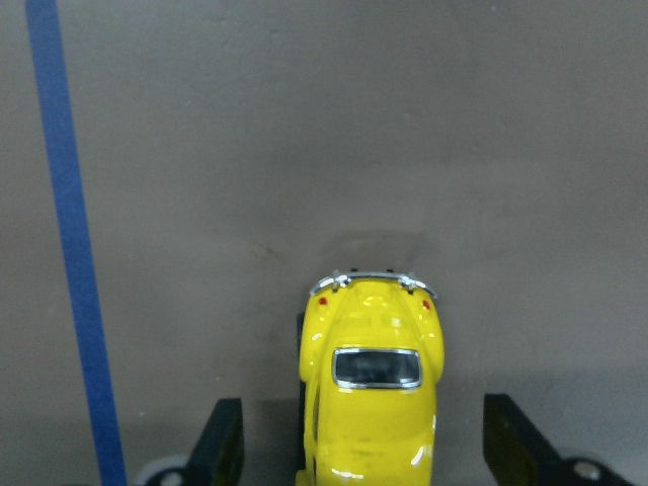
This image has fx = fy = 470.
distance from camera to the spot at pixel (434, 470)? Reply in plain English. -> Close to 18.1 cm.
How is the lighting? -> Rather dim, with some reflections
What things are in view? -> A yellow toy car, a blue line on a grey surface, and two dark gripper fingers are in view.
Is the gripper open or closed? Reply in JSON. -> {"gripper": "open"}
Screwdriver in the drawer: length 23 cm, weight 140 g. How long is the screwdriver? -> The screwdriver is 23 cm long.
